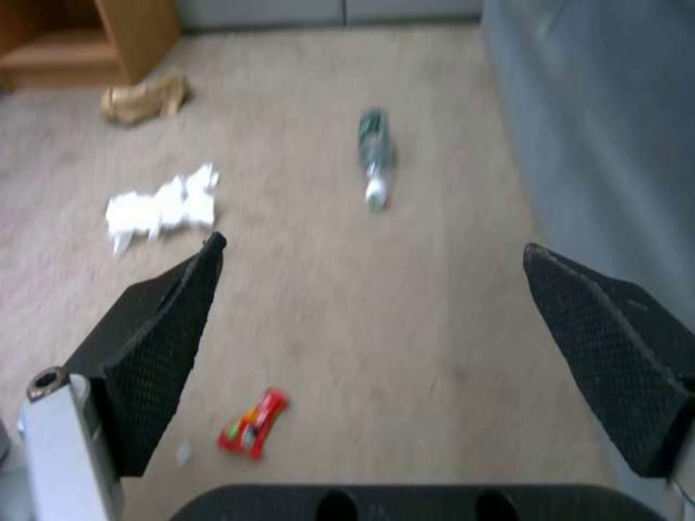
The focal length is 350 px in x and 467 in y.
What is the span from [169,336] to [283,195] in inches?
21.47

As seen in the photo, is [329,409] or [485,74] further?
[485,74]

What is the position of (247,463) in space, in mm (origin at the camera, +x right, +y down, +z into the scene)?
(-106, 159, 367)

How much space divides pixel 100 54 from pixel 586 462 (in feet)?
3.928

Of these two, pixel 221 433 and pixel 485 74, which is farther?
pixel 485 74

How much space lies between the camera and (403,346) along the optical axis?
431mm

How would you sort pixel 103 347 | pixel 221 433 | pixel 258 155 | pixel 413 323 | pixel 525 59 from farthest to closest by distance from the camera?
pixel 258 155 > pixel 525 59 > pixel 413 323 > pixel 221 433 > pixel 103 347

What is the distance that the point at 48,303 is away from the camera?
1.712ft

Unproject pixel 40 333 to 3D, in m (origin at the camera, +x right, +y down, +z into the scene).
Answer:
(-0.432, 0.077, 0.490)

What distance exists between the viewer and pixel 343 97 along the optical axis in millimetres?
810

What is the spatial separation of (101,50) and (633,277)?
1.178 m

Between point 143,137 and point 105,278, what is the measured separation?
33.8 centimetres

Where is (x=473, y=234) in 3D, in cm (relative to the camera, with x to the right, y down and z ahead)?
(18.8, -3.0, 53.2)

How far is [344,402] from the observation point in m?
0.395

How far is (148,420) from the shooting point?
8.2 centimetres

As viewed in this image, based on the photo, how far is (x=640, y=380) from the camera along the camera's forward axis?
0.077 metres

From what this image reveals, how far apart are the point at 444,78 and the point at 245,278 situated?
1.964ft

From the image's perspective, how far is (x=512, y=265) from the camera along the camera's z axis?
49.1cm

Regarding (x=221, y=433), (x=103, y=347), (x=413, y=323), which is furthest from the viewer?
(x=413, y=323)

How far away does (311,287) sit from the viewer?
497mm

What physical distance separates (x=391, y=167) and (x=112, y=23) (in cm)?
76.7

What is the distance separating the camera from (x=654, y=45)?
225mm

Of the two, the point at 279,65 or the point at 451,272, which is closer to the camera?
the point at 451,272
